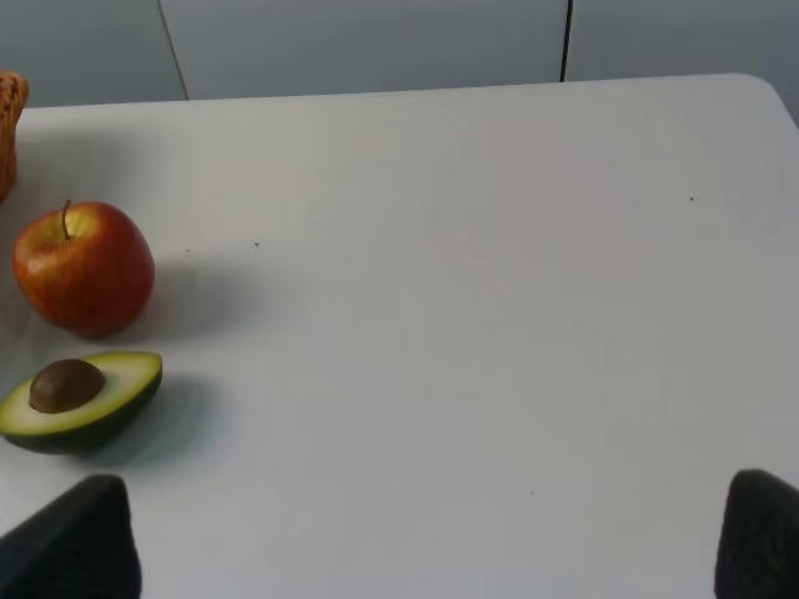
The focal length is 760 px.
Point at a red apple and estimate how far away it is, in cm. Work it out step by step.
Pixel: (83, 267)
Edges: (54, 211), (118, 331)
Span in the image = √((118 − 54)² + (331 − 211)²) = 136 px
True span ≈ 8.4 cm
Distance = focal length × true span ÷ span in the image = 760 × 8.4 ÷ 136 = 46.9 cm
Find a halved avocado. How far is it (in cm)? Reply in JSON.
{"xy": [79, 397], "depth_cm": 42.3}
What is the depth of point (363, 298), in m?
0.51
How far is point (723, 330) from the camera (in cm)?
48.2
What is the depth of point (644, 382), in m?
0.46
